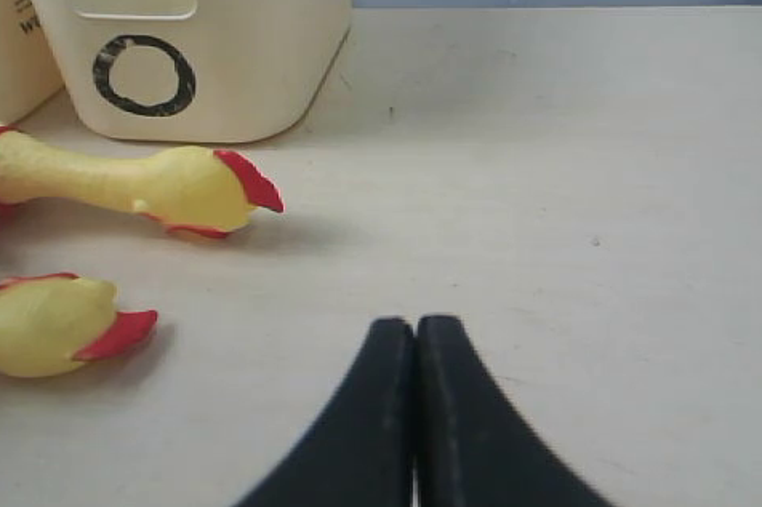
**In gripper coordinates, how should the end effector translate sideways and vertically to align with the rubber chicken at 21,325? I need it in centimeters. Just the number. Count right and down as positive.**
(-16.6, 11.2)

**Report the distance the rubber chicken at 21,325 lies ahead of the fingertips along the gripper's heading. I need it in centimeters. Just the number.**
19.6

